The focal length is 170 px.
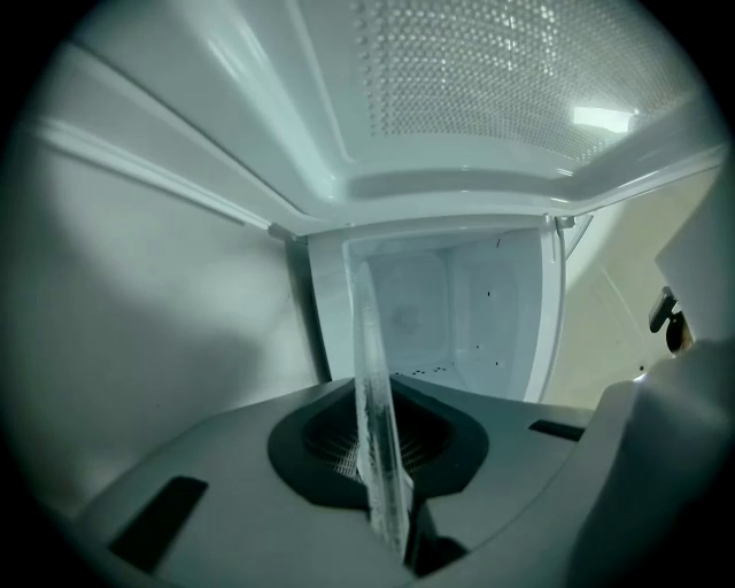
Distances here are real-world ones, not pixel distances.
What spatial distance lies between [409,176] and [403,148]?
1.5 centimetres

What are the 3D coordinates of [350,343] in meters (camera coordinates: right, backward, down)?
(-0.016, -0.147, 0.045)

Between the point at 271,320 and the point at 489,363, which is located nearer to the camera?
the point at 271,320

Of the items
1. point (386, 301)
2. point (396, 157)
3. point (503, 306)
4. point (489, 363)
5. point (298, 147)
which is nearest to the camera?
point (298, 147)

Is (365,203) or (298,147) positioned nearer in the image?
(298,147)

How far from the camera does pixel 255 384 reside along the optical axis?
89mm

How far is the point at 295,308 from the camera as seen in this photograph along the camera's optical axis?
148 mm

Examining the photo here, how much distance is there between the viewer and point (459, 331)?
36.4 cm

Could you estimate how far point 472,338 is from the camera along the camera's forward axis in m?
0.311

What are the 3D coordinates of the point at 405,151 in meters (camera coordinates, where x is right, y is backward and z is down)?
(0.016, -0.065, -0.063)

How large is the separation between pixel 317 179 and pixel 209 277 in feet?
0.228

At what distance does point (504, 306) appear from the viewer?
0.648 ft

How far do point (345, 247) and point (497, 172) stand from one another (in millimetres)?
114

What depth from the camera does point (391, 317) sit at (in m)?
0.397

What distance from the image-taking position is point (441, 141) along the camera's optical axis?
2.31 inches

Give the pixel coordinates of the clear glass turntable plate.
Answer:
[370, 379]

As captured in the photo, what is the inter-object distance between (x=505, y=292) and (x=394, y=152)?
0.711 ft

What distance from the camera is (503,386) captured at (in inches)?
7.56
